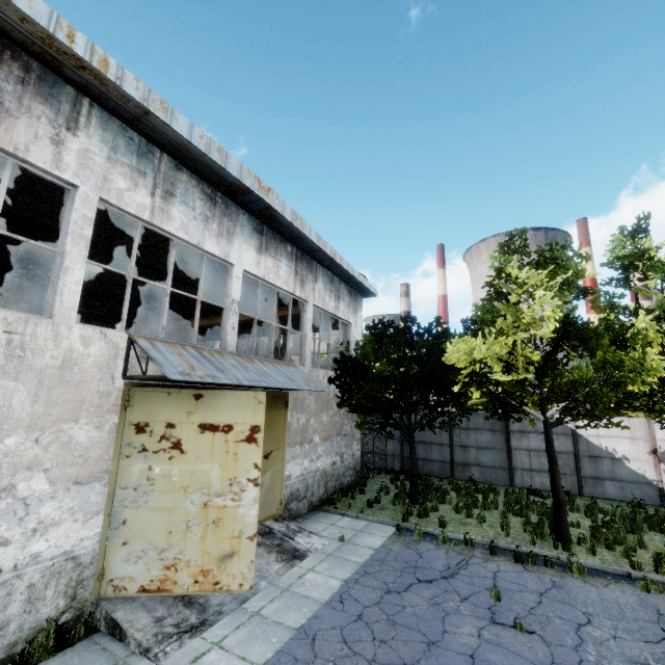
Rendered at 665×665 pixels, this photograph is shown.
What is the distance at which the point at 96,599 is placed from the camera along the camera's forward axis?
20.1ft

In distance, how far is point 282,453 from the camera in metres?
11.2

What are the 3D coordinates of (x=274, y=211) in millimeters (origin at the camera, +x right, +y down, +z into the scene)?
(-1878, -3942, 10828)

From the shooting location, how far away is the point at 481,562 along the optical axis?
8.88 metres

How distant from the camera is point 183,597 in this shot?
662cm

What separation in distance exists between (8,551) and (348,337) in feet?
44.1

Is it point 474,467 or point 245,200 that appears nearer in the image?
point 245,200

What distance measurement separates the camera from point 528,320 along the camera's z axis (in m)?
10.9

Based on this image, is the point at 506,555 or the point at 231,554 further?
the point at 506,555

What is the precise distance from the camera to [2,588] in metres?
5.08

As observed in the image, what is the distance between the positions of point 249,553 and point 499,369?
29.4ft

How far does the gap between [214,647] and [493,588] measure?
6059 mm

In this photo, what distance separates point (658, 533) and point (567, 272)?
9460 millimetres

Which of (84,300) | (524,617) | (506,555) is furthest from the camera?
(84,300)

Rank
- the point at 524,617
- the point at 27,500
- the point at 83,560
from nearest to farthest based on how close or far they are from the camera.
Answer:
the point at 27,500 → the point at 83,560 → the point at 524,617

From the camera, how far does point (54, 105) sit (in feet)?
20.1

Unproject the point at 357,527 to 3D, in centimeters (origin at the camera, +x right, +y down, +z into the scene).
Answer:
(85, 652, 1112)

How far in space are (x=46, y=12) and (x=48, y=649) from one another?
34.0 feet

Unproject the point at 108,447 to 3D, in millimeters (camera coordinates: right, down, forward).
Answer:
(-4396, 2254, 6527)

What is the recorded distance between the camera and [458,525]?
456 inches

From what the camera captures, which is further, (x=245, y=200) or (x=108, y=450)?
(x=245, y=200)

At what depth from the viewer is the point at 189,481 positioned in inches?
265

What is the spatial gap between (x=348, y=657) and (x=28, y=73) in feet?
37.3
